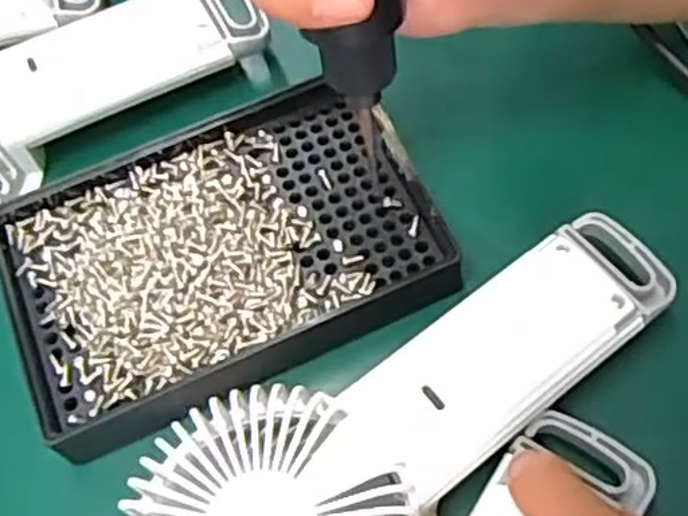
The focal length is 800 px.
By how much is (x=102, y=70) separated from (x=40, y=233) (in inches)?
2.50

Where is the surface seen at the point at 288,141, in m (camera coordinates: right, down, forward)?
(-0.020, -0.042, 0.290)

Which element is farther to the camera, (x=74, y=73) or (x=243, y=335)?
(x=74, y=73)

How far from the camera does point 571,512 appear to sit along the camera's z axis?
18.0 cm

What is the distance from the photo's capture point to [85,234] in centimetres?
27.7

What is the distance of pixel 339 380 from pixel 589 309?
84 mm

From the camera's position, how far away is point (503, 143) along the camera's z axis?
0.296 meters

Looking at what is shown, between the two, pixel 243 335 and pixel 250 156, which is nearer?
pixel 243 335

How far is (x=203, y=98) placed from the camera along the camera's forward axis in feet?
1.037

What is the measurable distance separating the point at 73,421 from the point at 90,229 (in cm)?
6.6

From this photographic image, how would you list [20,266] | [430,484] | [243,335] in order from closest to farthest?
[430,484] < [243,335] < [20,266]

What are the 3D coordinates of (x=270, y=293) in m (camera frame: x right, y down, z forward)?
(-0.023, 0.011, 0.259)

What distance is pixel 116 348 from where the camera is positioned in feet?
0.833

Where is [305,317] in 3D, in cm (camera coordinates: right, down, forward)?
(-1.2, 1.9, 25.4)

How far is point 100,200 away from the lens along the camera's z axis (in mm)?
282

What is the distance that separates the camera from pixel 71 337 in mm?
261

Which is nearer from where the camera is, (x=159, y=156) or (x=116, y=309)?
(x=116, y=309)

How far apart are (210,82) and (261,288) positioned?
0.099 meters

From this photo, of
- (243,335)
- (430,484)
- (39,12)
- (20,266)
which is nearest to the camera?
(430,484)

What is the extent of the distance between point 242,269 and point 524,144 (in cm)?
11.5

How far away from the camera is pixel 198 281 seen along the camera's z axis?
0.837 ft

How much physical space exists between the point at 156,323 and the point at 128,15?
0.411 ft

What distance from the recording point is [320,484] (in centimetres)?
20.9
